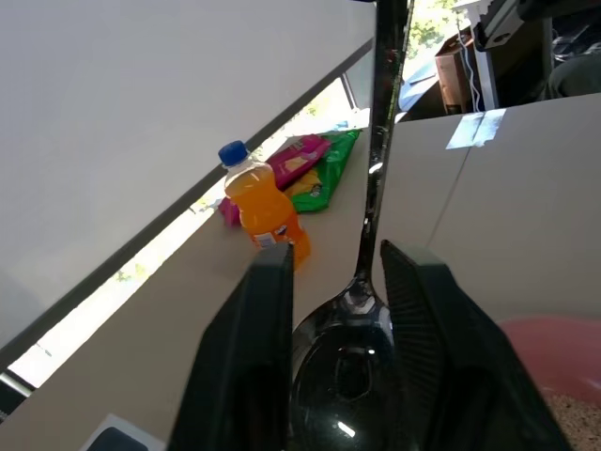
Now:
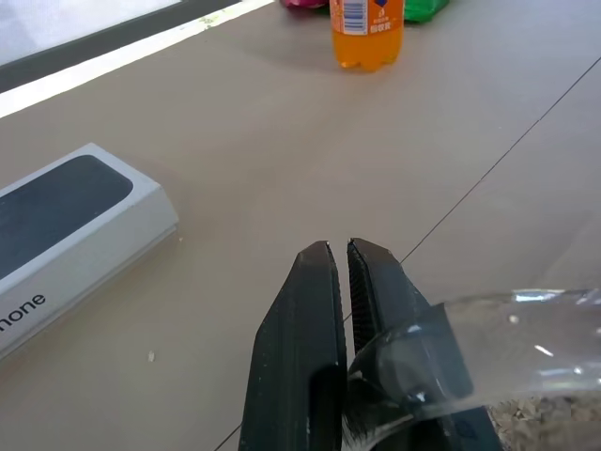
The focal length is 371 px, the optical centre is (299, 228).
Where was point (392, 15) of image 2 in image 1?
[293, 235]
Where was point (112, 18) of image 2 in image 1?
[96, 263]
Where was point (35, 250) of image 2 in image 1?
out of view
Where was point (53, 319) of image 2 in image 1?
out of view
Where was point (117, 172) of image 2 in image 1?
[135, 439]
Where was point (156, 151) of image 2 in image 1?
[157, 394]
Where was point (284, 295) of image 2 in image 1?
on the gripper
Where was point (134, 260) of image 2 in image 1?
out of view
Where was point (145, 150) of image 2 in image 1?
[148, 396]
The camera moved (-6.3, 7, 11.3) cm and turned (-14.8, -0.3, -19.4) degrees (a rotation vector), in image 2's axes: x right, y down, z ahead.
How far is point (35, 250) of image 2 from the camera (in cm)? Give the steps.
Match in image 1: out of view, so can't triangulate
Estimated depth ~ 17.0 cm
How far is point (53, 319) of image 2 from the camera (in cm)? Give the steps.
Match in image 1: out of view, so can't triangulate
Estimated depth ~ 17.1 cm
